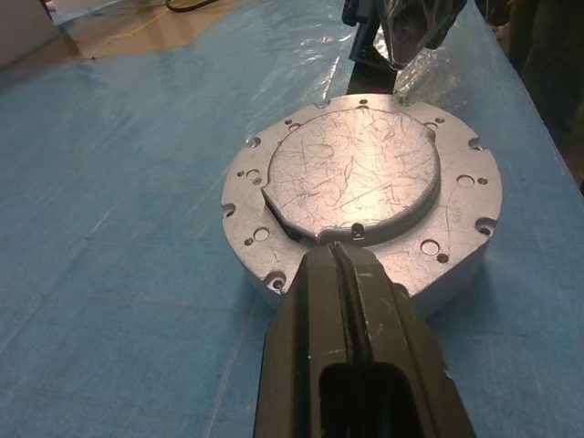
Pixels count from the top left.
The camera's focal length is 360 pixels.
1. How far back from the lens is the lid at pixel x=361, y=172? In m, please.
0.125 m
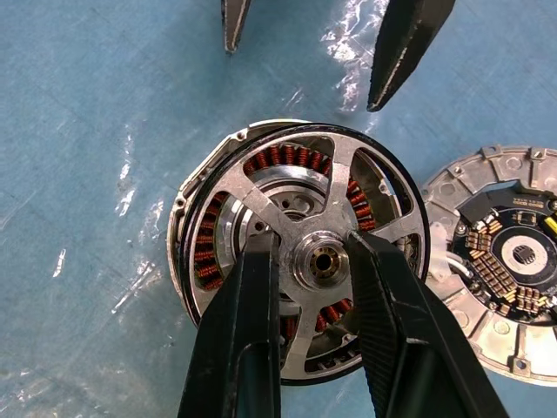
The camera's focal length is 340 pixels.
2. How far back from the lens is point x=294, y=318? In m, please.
0.106 m
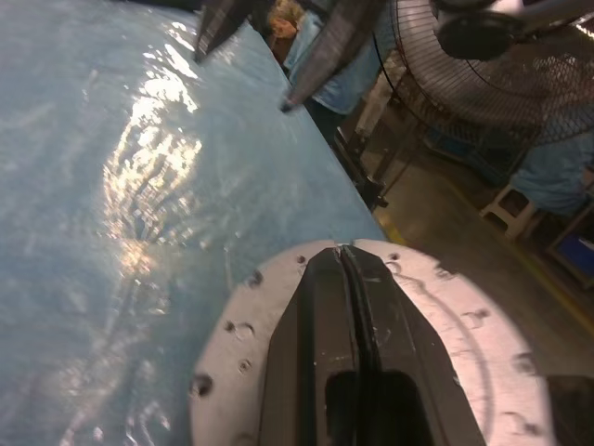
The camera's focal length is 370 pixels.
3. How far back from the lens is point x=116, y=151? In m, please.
0.233 m
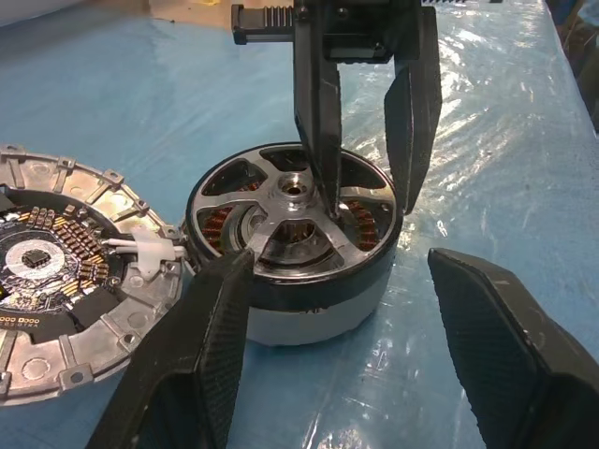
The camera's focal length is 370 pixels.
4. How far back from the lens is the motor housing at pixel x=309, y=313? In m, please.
0.136 m
